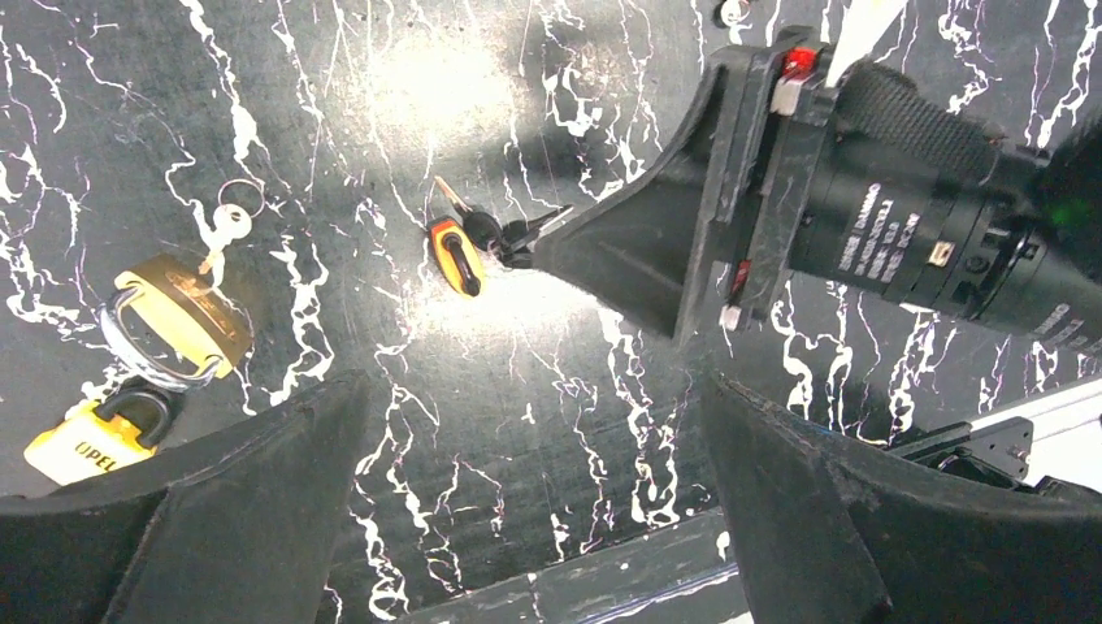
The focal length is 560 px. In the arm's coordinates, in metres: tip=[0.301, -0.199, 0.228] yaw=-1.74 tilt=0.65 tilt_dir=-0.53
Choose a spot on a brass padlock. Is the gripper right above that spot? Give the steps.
Brass padlock: at (166, 293)
Where the gripper would land: (452, 265)
Offset right in the image ≈ -0.140 m
Offset up in the image ≈ -0.005 m
Image right, in the arm's axes = (cos(yaw), sin(yaw)) = (cos(-1.74), sin(-1.74)) = (-0.168, -0.986)
Image up, in the arm's axes = (-sin(yaw), cos(yaw)) = (0.986, -0.168)
Move = offset right * image right + offset up * image up = -0.140 * (-0.168, -0.986) + (-0.005) * (0.986, -0.168) = (0.019, 0.139) m
Target = tip + move = (0.301, -0.199) + (0.019, 0.139) = (0.320, -0.060) m
Length of the move = sqrt(0.019^2 + 0.139^2) = 0.140 m
Lined up (within 0.02 m)? 0.140 >= 0.02, so no
